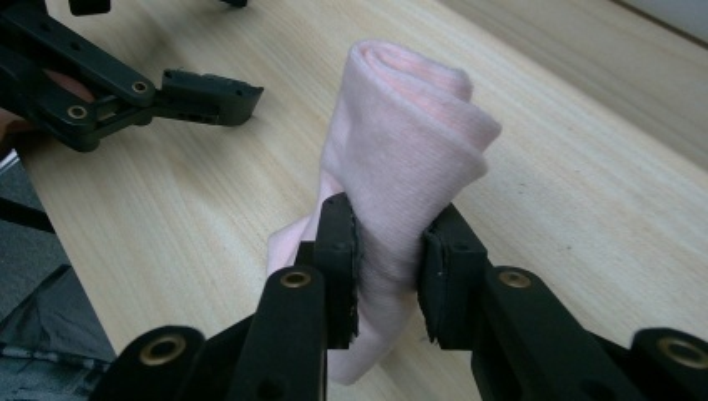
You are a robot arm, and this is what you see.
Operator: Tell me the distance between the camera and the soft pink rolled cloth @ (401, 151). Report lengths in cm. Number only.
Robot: 7.7
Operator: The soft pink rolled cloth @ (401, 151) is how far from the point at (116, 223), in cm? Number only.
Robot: 15.7
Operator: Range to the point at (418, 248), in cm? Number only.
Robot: 8.6
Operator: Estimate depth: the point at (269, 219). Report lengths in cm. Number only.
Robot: 15.6
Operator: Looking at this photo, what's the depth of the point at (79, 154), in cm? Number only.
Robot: 19.0
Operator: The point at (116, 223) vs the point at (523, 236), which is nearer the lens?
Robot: point at (523, 236)
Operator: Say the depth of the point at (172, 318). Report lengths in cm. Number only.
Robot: 15.2
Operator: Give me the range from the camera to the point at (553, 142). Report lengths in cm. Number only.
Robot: 14.1
